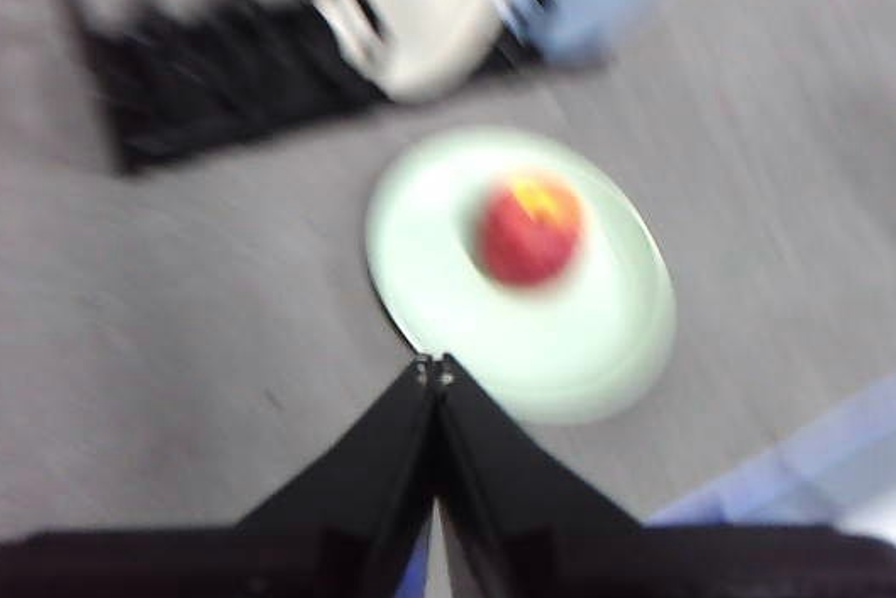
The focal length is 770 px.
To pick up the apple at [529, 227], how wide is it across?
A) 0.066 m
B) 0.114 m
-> A
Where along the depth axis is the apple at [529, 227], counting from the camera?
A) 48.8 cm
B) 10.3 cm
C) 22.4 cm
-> A
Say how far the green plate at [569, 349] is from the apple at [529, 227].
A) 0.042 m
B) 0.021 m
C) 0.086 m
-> C
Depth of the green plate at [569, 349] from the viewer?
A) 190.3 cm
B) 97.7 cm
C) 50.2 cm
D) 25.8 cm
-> C
